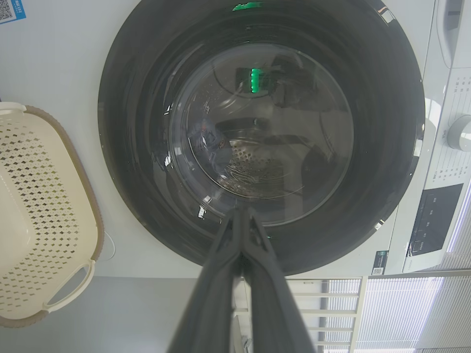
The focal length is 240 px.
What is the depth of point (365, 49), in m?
0.283
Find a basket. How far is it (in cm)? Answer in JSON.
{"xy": [20, 232], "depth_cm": 41.5}
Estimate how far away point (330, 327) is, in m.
1.326
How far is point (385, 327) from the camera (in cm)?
135.1
